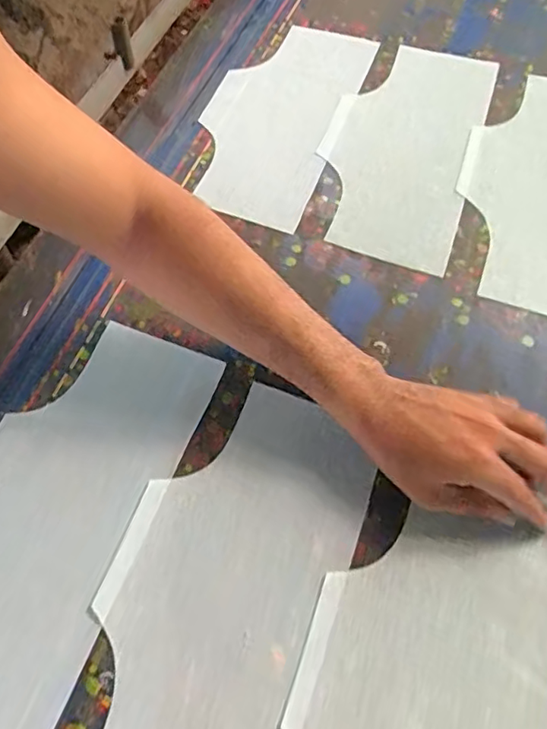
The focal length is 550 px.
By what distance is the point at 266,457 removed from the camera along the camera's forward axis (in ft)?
1.542

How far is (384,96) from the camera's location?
0.622 m

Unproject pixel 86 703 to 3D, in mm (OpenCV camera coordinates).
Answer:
(-130, 228, 408)

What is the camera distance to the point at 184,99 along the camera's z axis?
2.048ft

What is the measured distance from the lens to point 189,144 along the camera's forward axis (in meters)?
0.593

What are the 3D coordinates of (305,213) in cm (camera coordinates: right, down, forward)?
(3.3, -15.9, 56.1)

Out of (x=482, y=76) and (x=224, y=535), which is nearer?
(x=224, y=535)

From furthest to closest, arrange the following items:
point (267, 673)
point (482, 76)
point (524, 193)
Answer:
point (482, 76)
point (524, 193)
point (267, 673)

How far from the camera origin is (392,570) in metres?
0.444

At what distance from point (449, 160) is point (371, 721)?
19.81 inches

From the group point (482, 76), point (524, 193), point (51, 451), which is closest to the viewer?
point (51, 451)

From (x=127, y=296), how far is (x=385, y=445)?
10.59 inches

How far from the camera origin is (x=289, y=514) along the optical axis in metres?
0.456

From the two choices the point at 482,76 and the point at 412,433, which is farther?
the point at 482,76

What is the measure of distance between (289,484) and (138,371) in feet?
0.540

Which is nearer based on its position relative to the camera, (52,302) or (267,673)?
(267,673)

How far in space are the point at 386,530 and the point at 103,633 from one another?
22.0 cm

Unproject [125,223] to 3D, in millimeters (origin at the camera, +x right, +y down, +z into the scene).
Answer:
(-101, -97, 360)

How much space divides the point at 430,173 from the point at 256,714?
0.502 meters

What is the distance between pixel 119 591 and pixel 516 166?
550mm

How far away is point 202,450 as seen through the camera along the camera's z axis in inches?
18.53

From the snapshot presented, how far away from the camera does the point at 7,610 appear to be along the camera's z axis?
1.434ft

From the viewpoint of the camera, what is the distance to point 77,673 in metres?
0.424
